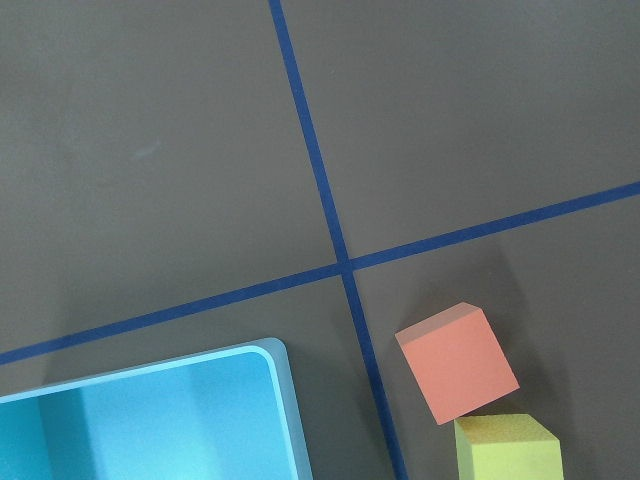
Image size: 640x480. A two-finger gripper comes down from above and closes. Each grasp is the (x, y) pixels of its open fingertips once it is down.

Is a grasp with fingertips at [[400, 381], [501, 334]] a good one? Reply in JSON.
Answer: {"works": true}

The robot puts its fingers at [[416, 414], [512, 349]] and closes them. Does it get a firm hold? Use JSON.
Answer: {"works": true}

